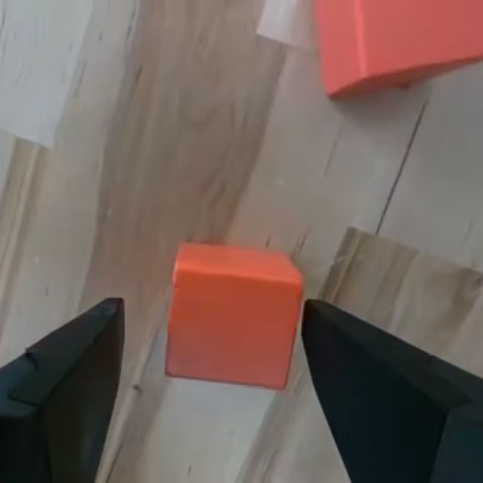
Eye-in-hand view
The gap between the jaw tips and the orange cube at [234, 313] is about 8 millimetres.
